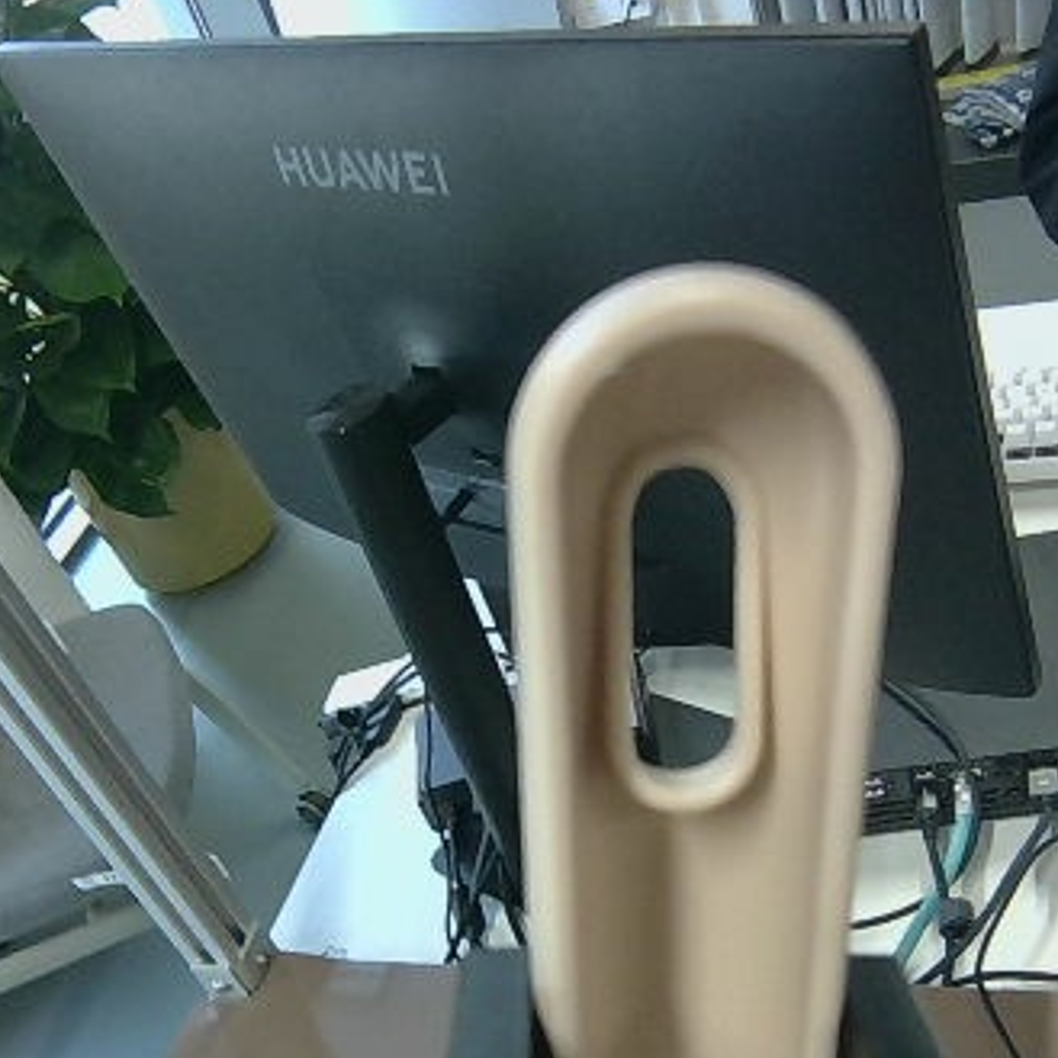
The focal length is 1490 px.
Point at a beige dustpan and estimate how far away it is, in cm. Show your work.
Position in the image: (693, 889)
Edge pixels: (528, 882), (850, 882)
Apparent span = 850 - 528 = 322 px
Actual span ≈ 3.0 cm
Depth = focal length * actual span / apparent span = 1490 * 3.0 / 322 = 13.9 cm
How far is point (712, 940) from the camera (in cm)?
15.3
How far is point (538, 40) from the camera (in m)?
0.554
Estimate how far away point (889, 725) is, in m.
0.856
